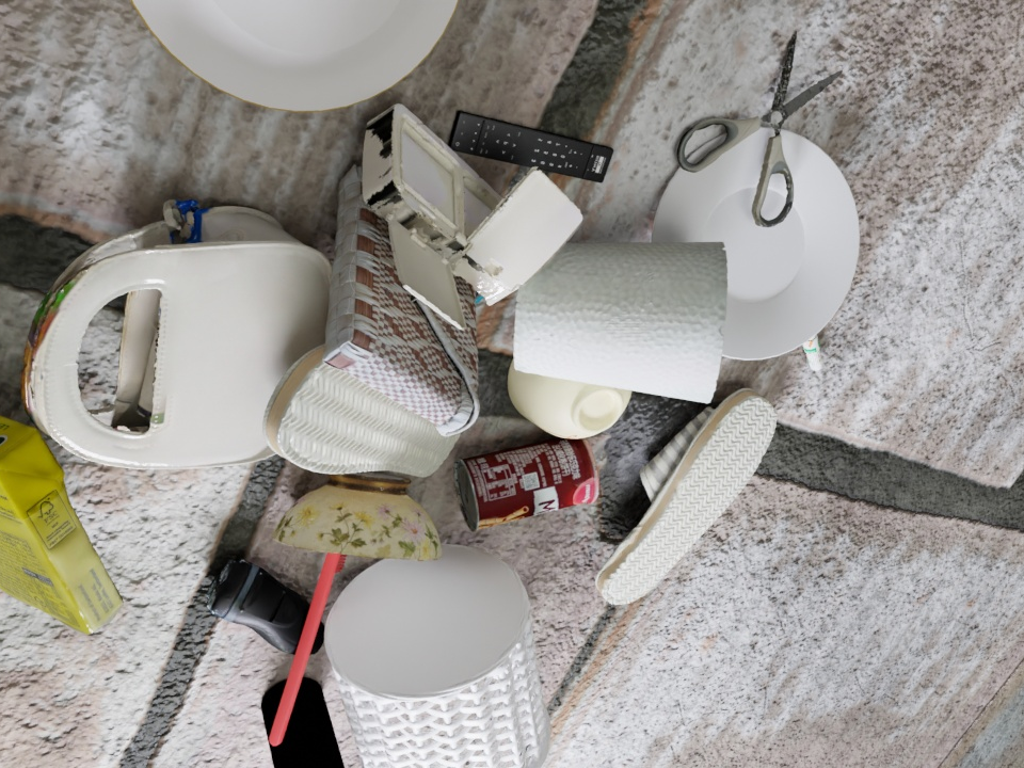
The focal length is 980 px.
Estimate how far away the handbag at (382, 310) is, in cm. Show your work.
Edge pixels: (353, 166), (455, 435)
True size across the line of sight ≈ 20.8 cm
Size in pixels = √((455 − 353)² + (435 − 166)²) = 288 px
Distance from the camera = focal length × true size / size in pixels = 980 × 20.8 / 288 = 70.8 cm
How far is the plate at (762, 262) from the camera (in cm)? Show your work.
Edge pixels: (679, 168), (793, 351)
True size across the line of sight ≈ 19.6 cm
Size in pixels = √((793 − 679)² + (351 − 168)²) = 216 px
Distance from the camera = focal length × true size / size in pixels = 980 × 19.6 / 216 = 88.9 cm
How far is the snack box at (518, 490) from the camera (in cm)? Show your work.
Edge pixels: (458, 495), (594, 464)
True size across the line of sight ≈ 13.1 cm
Size in pixels = √((594 − 458)² + (495 − 464)²) = 139 px
Distance from the camera = focal length × true size / size in pixels = 980 × 13.1 / 139 = 92.4 cm
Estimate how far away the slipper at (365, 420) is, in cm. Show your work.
Edge pixels: (284, 376), (430, 475)
True size across the line of sight ≈ 13.8 cm
Size in pixels = √((430 − 284)² + (475 − 376)²) = 176 px
Distance from the camera = focal length × true size / size in pixels = 980 × 13.8 / 176 = 76.8 cm
